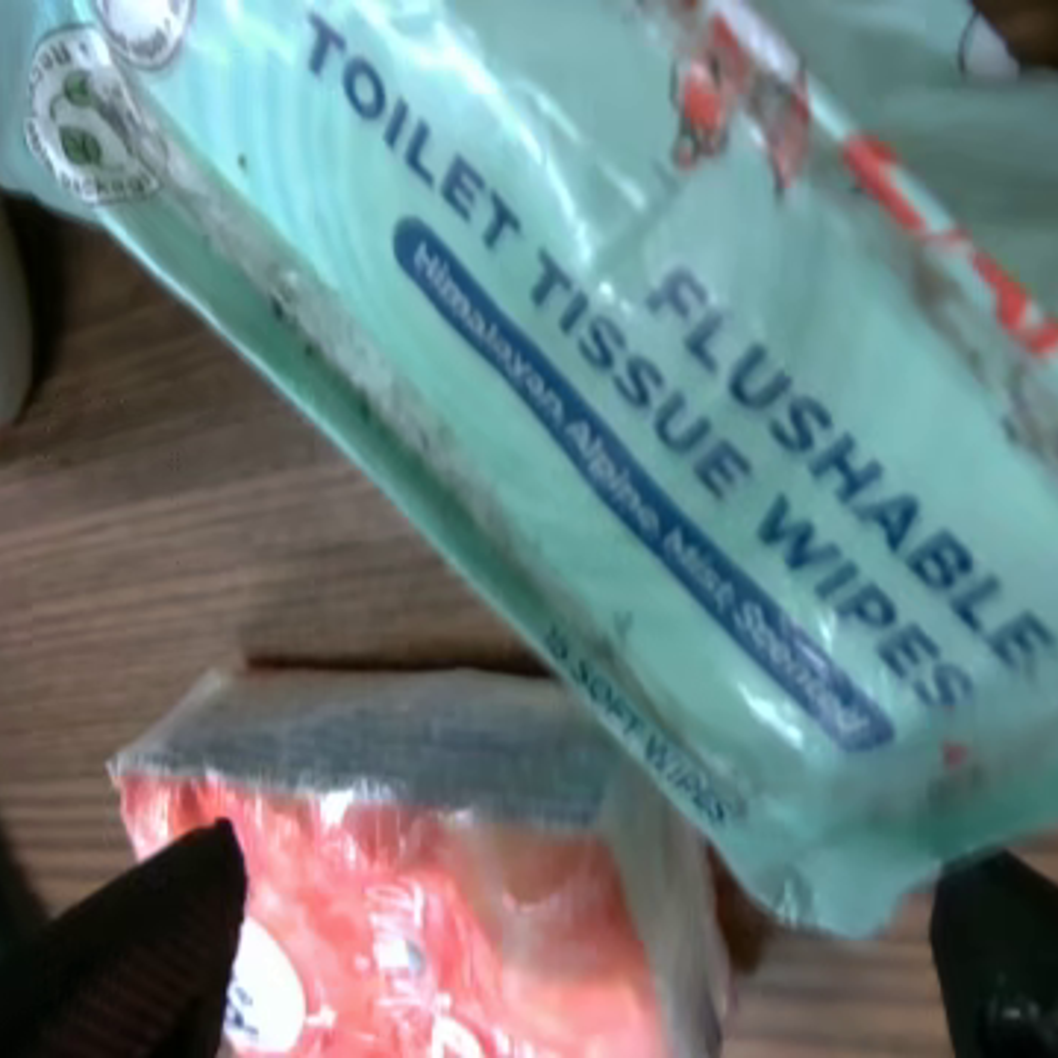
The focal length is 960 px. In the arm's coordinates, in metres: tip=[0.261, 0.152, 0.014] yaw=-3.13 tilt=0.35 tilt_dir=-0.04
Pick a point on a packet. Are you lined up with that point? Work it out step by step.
Packet: pixel (938, 421)
Spot straight below the gripper: (594, 858)
Offset right in the image ≈ 0.027 m
Offset up in the image ≈ 0.053 m
Image right, in the arm's axes = (cos(yaw), sin(yaw)) = (cos(-3.13), sin(-3.13)) = (-1.000, -0.012)
Image up, in the arm's axes = (-sin(yaw), cos(yaw)) = (0.012, -1.000)
Move = offset right * image right + offset up * image up = 0.027 * (-1.000, -0.012) + 0.053 * (0.012, -1.000) = (-0.026, -0.053) m
Target = tip + move = (0.261, 0.152) + (-0.026, -0.053) = (0.235, 0.099) m
Length of the move = sqrt((-0.026)^2 + (-0.053)^2) = 0.059 m
Lined up (within 0.02 m)? 0.059 >= 0.02, so no
